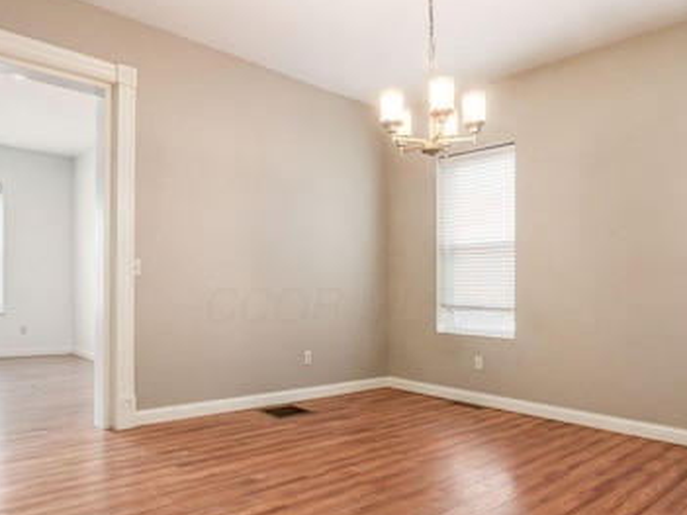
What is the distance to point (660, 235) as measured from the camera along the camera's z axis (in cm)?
394

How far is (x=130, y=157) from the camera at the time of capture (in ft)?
13.2

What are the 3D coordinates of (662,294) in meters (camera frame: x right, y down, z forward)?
(2.23, 0.28, 3.91)

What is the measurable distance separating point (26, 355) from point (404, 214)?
19.7 ft

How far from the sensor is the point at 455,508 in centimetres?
254

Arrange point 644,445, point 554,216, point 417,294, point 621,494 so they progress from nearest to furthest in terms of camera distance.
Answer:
point 621,494
point 644,445
point 554,216
point 417,294

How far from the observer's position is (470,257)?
17.0 ft

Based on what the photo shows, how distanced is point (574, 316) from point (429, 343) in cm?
151

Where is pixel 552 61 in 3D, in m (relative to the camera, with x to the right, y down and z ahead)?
(1.68, -1.56, 4.64)

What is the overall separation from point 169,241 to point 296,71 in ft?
6.45

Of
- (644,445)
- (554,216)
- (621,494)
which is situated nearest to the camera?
(621,494)

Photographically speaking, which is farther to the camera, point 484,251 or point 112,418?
point 484,251

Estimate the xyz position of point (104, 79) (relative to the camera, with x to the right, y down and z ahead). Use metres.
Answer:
(-1.68, -1.23, 3.93)

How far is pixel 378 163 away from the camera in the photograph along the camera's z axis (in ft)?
19.4

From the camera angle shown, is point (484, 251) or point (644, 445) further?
point (484, 251)

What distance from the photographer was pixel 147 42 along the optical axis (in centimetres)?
419

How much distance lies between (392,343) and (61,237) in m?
5.61

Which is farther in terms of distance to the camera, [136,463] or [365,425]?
[365,425]

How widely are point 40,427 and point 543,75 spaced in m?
4.80

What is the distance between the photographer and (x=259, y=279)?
480 centimetres

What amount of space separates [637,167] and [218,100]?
3251mm

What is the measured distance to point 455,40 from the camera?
14.2 ft

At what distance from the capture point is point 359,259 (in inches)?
221
